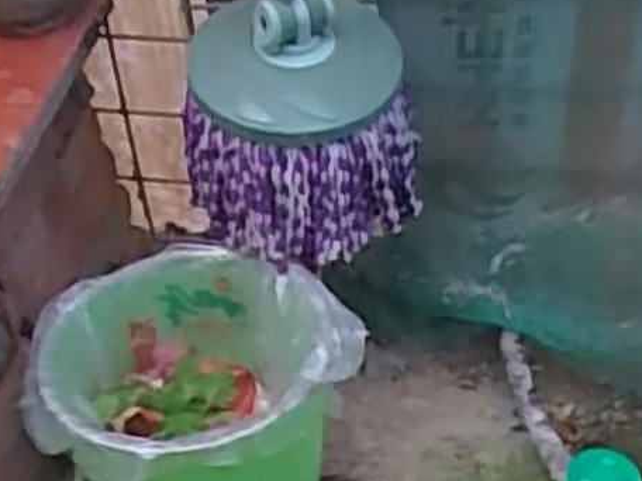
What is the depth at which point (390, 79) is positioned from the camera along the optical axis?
785 mm

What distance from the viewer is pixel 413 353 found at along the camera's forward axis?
3.292ft

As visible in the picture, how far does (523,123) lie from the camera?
0.94 m

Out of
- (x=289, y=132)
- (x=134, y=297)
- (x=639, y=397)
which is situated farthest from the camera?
(x=639, y=397)

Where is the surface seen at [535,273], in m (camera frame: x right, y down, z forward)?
(0.190, 0.029, 0.961)

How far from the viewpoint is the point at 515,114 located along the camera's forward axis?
0.93 metres

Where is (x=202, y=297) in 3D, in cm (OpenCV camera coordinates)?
(-9.4, 4.5, 85.3)

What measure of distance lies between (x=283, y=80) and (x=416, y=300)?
27.7 centimetres

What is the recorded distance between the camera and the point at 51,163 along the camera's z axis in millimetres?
907

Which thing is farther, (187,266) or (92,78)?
(92,78)

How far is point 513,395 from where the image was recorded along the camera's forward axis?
95.1cm

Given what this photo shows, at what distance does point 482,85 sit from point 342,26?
16.3 cm

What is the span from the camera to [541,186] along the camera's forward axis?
0.95 metres

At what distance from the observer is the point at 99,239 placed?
100.4 cm

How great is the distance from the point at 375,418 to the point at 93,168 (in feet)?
1.14

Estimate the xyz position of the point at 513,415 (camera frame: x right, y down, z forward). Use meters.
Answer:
(0.171, 0.156, 0.965)

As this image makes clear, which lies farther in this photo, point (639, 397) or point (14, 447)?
point (639, 397)

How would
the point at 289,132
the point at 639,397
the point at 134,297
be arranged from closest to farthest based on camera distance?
the point at 289,132, the point at 134,297, the point at 639,397

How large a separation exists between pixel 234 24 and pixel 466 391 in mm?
394

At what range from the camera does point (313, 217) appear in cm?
79.3

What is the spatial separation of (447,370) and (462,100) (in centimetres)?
25.1

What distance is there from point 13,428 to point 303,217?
27.8 centimetres
